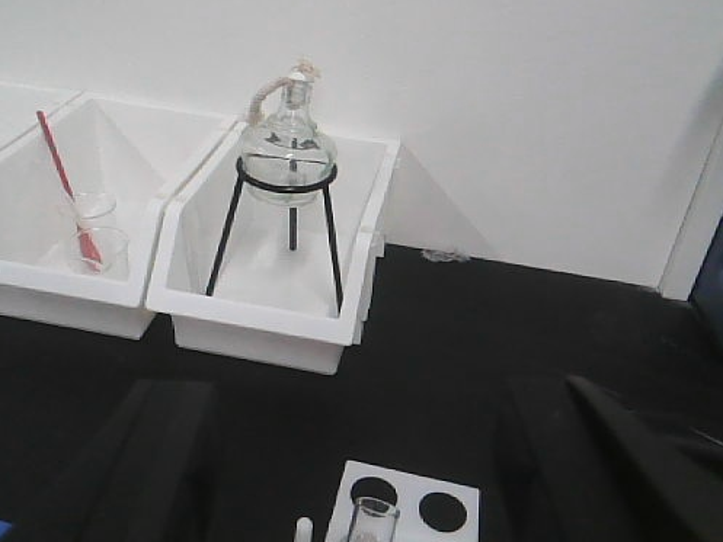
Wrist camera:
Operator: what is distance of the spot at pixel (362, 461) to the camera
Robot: 502 mm
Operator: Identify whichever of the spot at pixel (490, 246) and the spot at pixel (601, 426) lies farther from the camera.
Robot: the spot at pixel (490, 246)
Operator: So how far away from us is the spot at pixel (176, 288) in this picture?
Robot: 548 mm
